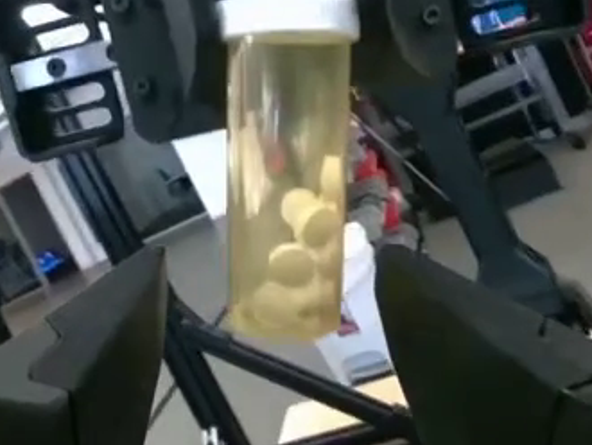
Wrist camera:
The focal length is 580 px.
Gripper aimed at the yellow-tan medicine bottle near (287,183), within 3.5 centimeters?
yes
